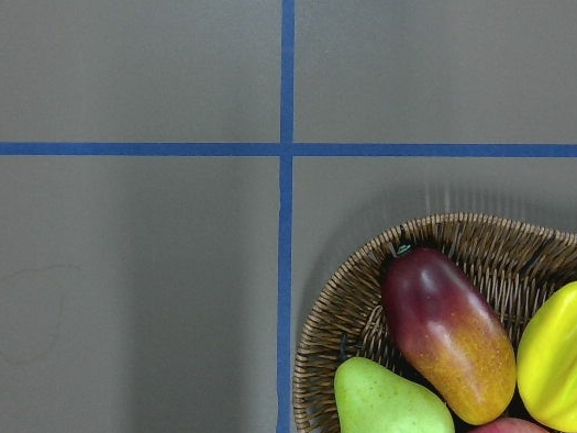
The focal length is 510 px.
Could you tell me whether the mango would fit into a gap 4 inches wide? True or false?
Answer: true
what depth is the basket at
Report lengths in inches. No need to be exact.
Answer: 14
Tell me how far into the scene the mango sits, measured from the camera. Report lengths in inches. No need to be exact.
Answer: 12
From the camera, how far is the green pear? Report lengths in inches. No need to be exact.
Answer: 12
